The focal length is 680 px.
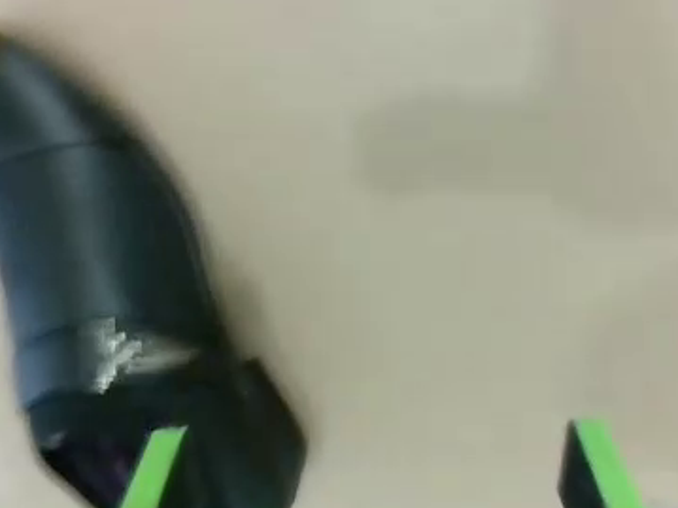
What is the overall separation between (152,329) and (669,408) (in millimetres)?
232

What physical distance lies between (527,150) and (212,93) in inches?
5.08

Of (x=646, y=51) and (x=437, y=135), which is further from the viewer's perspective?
(x=437, y=135)

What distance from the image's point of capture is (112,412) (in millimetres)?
250

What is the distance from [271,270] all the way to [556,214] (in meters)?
0.13

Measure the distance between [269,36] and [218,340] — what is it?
129mm

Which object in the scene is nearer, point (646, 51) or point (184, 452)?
point (184, 452)

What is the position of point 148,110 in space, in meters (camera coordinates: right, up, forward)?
(-0.083, 0.062, 0.286)

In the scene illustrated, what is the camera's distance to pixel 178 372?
0.27m

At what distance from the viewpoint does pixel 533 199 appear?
260mm

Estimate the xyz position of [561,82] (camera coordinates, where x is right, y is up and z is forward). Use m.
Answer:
(0.081, 0.063, 0.237)

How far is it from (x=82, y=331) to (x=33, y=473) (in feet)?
0.81

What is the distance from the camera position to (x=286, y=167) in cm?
28.1

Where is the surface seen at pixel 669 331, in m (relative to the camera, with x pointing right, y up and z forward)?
(0.141, -0.034, 0.270)

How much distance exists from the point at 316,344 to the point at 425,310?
56mm

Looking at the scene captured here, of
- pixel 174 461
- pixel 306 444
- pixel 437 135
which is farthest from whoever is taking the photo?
pixel 306 444

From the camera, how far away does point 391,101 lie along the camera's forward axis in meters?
0.26

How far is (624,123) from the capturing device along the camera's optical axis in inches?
9.35

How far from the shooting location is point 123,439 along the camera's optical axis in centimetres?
25.3

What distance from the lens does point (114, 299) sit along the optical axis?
0.863 feet

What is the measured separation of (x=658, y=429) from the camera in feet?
0.96

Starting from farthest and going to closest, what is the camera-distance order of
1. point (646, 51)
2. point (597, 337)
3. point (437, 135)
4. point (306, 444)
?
point (306, 444), point (597, 337), point (437, 135), point (646, 51)

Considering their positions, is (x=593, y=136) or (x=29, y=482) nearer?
(x=593, y=136)
